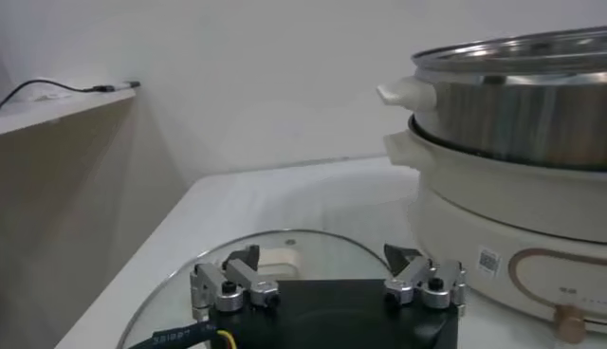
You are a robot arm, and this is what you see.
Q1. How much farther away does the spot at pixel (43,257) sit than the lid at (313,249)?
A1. 44.1 centimetres.

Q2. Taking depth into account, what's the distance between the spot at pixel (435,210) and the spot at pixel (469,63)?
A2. 14.3 centimetres.

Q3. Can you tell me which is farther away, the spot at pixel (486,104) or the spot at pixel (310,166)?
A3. The spot at pixel (310,166).

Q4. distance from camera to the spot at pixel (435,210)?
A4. 30.9 centimetres.

